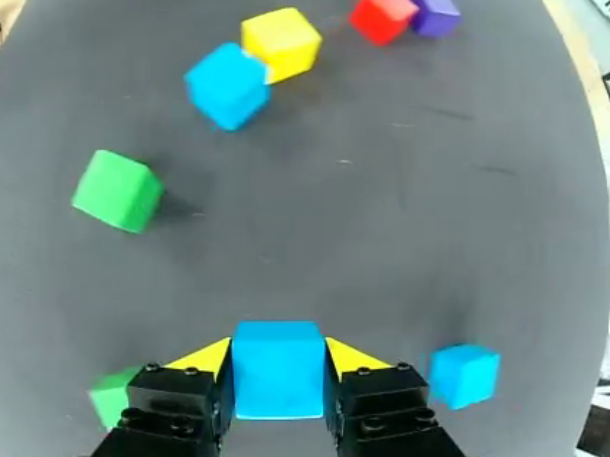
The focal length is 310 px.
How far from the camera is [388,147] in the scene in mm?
173

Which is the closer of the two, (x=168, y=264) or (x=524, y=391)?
(x=168, y=264)

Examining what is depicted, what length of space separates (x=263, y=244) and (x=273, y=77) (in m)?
0.095

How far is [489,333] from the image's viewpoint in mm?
176

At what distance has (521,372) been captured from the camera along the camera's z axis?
0.180 meters

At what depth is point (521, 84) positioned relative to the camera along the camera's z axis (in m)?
0.209

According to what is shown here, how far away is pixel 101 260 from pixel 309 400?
12.8cm

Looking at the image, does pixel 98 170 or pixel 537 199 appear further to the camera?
pixel 537 199

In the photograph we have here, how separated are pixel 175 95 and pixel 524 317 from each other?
28.6cm

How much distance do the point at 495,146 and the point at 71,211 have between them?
286 mm

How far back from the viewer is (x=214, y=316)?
147 millimetres

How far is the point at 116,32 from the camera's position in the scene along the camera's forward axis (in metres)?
0.150

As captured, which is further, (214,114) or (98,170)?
(214,114)

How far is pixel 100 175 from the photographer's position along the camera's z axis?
0.114m

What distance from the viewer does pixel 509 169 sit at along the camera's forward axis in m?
0.192

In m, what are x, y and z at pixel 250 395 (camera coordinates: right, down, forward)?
(-0.017, 0.055, 0.088)

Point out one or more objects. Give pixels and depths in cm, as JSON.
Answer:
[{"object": "held blue cube", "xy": [280, 382], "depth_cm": 9.0}, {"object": "table", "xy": [424, 185], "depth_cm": 17.5}]

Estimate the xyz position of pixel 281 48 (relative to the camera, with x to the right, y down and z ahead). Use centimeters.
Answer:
(-1.1, -9.3, 13.7)
